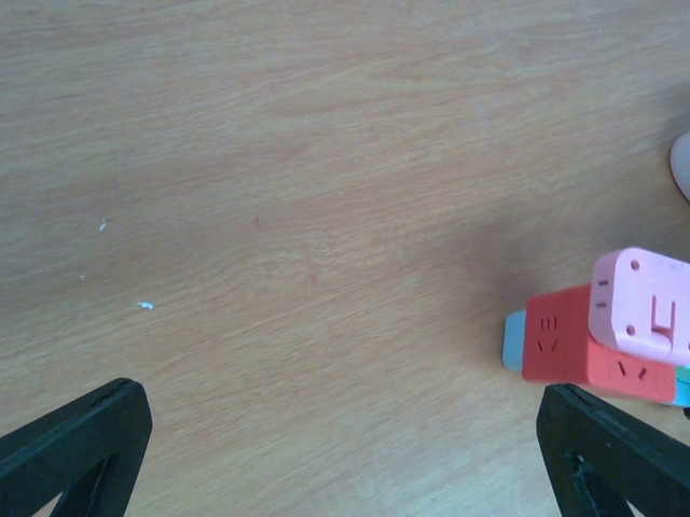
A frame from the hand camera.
Q: With the gripper at the image centre, which of its sides is less likely to bump the pink block at pixel (640, 308), left or right?
A: left
Q: I want a half-size crop that includes the pink block at pixel (640, 308). Which half do I discard, left or right?
A: left
Q: If this photo were rotated 90 degrees clockwise, would the red plug end up nearer the top or bottom?
A: bottom
Q: Does the red plug fall inside the left half of the frame?
A: no
